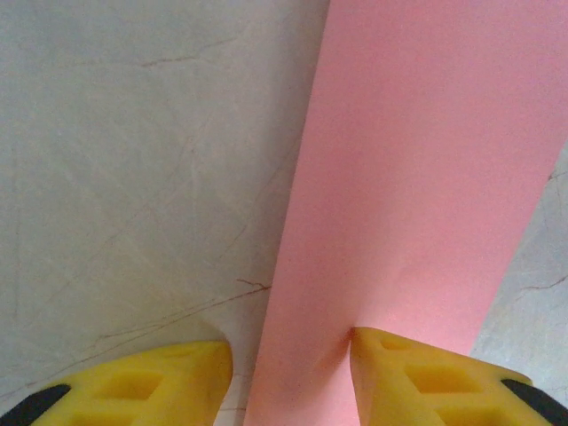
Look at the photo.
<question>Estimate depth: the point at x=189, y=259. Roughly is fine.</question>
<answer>7 cm</answer>
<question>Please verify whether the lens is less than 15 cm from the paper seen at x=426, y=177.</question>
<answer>yep</answer>
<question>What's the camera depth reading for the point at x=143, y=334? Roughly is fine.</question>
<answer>8 cm</answer>
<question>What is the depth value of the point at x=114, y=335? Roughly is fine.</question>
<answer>7 cm</answer>
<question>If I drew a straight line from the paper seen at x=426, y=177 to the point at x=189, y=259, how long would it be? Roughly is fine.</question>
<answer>6 cm</answer>
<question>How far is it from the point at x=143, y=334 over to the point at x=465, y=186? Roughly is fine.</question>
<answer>9 cm</answer>
